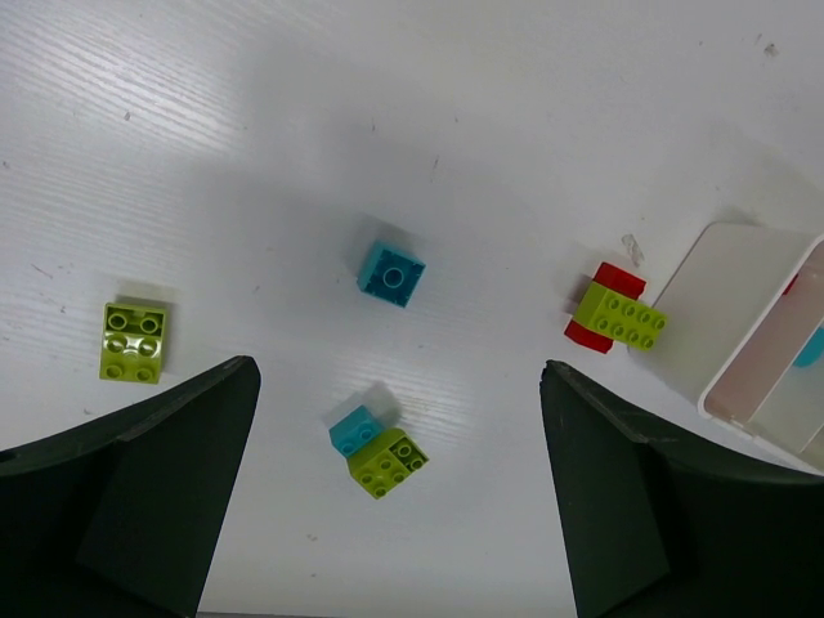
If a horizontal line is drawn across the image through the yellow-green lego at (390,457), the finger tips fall above it.
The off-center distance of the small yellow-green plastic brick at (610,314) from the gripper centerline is 14 centimeters to the right.
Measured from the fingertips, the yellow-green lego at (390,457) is 21 centimeters away.
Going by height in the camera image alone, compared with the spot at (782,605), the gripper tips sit higher.
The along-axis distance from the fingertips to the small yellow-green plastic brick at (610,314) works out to 14 centimeters.
